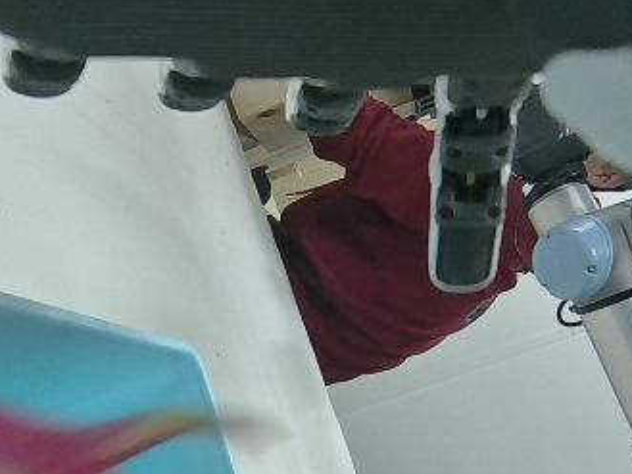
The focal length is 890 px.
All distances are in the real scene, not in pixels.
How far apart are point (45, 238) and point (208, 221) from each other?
480mm

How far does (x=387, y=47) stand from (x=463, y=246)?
0.510ft

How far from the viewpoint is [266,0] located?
9.2 centimetres

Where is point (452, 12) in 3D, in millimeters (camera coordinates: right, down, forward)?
(14, -23, 93)

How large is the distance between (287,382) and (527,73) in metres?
1.025

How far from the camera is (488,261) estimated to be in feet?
0.838

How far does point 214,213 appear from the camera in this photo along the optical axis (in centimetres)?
105.9

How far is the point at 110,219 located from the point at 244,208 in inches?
25.04

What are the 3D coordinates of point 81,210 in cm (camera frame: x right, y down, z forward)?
(-16.2, -1.9, 60.7)

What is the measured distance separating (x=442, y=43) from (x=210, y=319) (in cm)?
76.1

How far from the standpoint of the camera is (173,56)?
0.331 ft

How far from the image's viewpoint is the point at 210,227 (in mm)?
1006

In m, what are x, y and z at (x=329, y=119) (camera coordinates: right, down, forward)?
(0.003, -0.028, 0.214)

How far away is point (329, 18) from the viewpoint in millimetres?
95

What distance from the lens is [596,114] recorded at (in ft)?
0.315

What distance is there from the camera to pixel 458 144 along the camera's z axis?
215 mm

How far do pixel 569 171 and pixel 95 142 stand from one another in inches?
17.43

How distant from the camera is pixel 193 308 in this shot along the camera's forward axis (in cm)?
79.5
